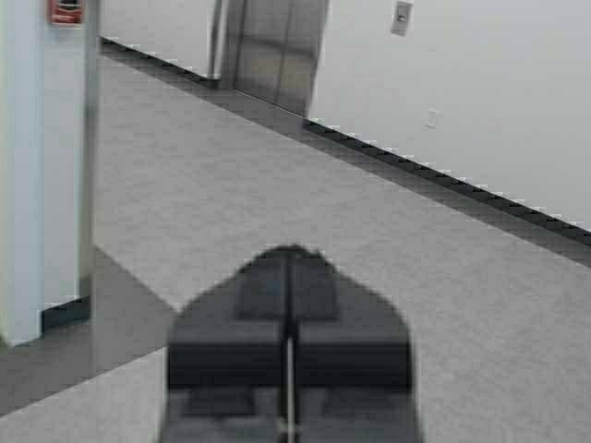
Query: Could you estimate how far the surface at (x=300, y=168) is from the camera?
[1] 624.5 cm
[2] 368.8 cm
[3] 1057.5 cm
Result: [2]
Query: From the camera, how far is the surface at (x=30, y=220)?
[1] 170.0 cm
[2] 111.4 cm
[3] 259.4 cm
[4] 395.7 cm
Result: [1]
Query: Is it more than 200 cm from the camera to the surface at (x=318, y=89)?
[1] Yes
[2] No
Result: [1]
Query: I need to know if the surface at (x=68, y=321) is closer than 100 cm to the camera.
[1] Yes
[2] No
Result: [2]
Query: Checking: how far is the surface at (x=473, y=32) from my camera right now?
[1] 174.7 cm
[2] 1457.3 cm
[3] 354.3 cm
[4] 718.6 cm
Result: [3]
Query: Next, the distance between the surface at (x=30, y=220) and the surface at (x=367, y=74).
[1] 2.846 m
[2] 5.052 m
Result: [1]
